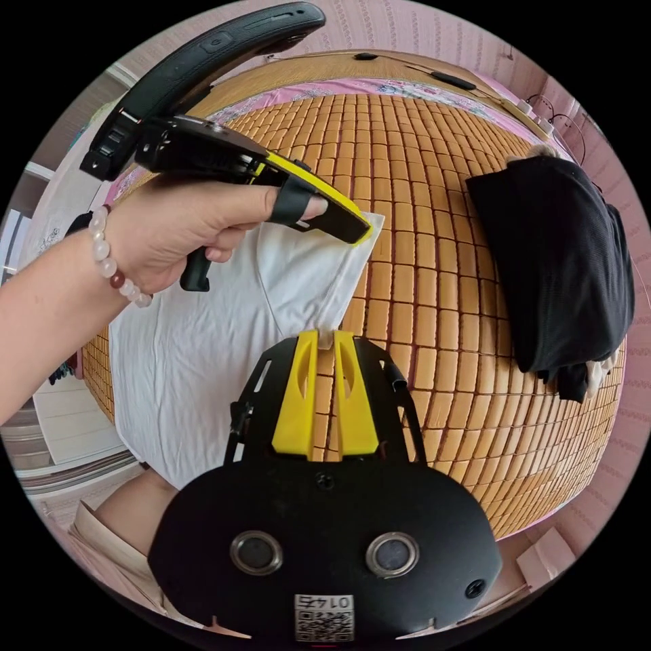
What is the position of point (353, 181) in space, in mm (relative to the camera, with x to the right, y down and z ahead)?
(36, -197, 204)

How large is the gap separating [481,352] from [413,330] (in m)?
0.085

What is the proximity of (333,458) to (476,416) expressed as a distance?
166 mm

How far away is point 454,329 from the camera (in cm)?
17.2

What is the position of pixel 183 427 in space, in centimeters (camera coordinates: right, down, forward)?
(-22.3, 15.0, 22.4)

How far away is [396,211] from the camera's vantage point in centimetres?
19.0

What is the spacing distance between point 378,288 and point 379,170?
6.81 inches

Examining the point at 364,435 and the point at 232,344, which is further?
the point at 232,344

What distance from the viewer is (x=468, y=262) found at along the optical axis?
0.565 ft

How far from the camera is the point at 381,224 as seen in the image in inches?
7.54

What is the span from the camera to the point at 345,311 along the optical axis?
7.59 inches

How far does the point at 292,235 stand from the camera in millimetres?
208

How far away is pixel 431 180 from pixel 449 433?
0.315 meters

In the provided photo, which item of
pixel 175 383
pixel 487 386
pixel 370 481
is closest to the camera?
pixel 370 481

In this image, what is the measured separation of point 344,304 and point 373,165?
8.21 inches

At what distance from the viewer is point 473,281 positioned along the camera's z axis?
17.0 cm

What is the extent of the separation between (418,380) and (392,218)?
183mm

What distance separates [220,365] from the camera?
21.5 cm

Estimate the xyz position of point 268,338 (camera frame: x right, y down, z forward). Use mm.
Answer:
(-64, 8, 203)

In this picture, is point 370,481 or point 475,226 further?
point 475,226

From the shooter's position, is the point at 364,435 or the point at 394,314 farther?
the point at 394,314

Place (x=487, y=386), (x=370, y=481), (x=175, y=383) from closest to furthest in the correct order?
(x=370, y=481) < (x=487, y=386) < (x=175, y=383)

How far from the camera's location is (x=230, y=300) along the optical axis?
219 mm
